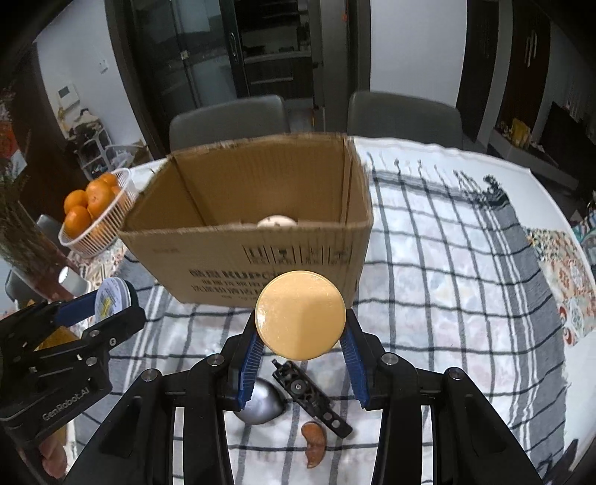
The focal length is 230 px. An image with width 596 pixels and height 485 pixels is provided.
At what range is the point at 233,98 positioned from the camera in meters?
1.197

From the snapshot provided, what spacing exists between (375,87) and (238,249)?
1.358 meters

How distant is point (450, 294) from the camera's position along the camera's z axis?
26.8cm

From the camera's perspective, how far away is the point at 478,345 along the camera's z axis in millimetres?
219

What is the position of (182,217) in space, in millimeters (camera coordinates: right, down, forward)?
(-168, -56, 292)

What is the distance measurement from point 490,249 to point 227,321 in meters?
0.435

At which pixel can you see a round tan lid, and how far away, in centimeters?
(301, 315), 9.9 centimeters

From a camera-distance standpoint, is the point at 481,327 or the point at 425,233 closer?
the point at 481,327

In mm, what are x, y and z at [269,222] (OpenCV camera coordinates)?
(-43, -47, 309)

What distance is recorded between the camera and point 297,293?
0.101 meters

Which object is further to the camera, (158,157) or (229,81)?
(158,157)

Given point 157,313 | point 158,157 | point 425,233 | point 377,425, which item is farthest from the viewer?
point 158,157

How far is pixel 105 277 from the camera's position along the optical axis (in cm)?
33.4

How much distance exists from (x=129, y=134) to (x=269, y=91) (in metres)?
2.125

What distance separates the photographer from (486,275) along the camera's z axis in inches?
10.80

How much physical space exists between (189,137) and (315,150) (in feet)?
1.686

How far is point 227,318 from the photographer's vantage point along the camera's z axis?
0.908ft

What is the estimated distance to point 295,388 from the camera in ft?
0.661
